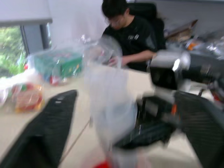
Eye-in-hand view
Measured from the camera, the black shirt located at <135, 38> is 103.2 cm away.
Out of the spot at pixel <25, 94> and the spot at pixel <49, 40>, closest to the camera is the spot at pixel <25, 94>.
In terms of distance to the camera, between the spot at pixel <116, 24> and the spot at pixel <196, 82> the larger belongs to the spot at pixel <116, 24>.
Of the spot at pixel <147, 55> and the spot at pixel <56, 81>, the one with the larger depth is the spot at pixel <147, 55>.
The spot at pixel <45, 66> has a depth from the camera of 48.2 cm.
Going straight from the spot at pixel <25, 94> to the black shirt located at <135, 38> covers 85.9 cm.
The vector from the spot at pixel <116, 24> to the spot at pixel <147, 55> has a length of 33.1 cm.
